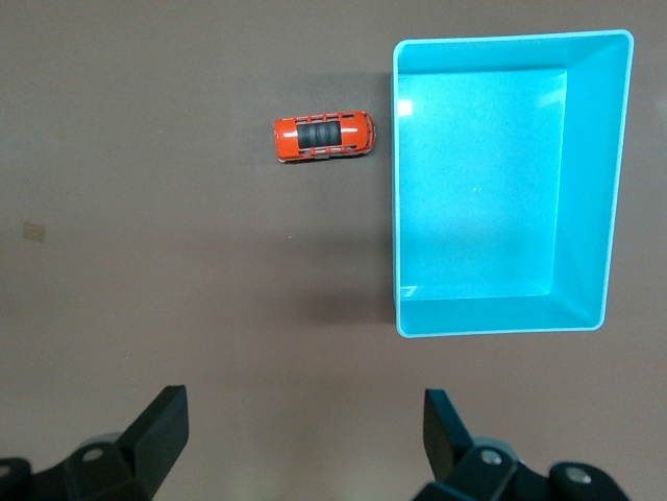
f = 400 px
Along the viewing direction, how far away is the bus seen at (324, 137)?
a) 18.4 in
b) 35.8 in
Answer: a) 18.4 in
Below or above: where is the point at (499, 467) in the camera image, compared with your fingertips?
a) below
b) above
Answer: a) below
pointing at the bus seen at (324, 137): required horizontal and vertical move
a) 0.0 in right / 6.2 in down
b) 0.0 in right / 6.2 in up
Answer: b) 0.0 in right / 6.2 in up
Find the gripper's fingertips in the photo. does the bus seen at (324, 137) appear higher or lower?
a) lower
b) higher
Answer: b) higher
